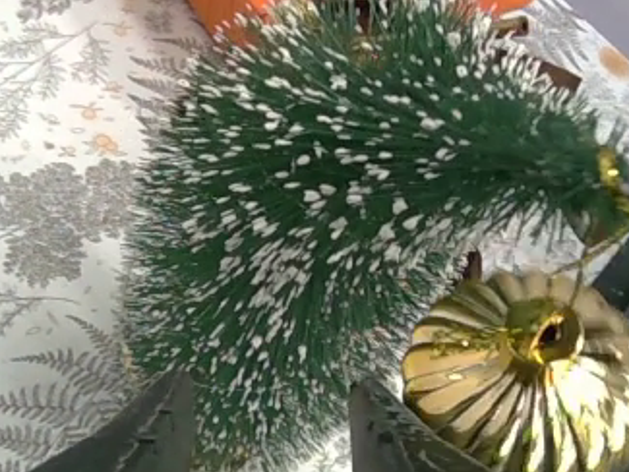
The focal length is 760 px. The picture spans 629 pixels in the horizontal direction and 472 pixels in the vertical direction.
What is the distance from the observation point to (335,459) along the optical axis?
18.62 inches

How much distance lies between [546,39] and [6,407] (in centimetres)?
63.7

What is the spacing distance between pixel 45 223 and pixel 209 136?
1.128 feet

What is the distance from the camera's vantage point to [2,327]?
43.7cm

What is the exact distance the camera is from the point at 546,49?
79.0 cm

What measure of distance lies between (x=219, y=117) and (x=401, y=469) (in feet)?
0.34

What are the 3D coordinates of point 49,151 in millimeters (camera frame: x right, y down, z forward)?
(-181, -57, 512)

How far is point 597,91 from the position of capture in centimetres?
78.6

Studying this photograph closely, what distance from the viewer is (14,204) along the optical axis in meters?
0.48

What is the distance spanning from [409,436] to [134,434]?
0.128ft

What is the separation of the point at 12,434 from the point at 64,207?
15.6 centimetres

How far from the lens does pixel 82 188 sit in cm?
50.6

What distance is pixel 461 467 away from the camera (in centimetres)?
9.5

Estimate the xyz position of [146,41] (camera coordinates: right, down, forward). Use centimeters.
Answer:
(-13.2, -15.1, 59.5)

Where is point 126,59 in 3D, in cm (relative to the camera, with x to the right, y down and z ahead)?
(-14.3, -13.4, 57.9)

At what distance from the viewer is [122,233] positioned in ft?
1.64

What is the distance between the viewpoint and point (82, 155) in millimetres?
519
